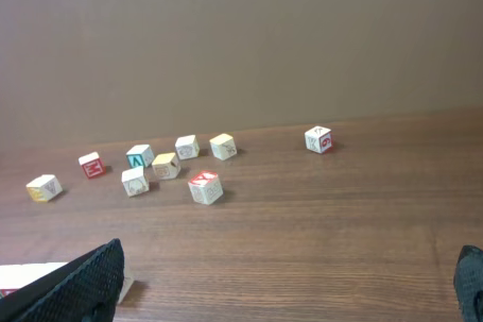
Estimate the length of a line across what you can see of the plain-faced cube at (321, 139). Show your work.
Actual size ≈ 4.1 cm
Edges: (305, 139), (331, 139)
Apparent size = 331 − 305 = 26 px
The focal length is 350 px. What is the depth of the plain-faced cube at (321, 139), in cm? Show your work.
Depth = focal length × actual size ÷ apparent size = 350 × 4.1 ÷ 26 = 55.2 cm
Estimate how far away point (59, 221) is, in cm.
47.6
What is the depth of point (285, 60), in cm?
59.7
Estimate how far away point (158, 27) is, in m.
0.599
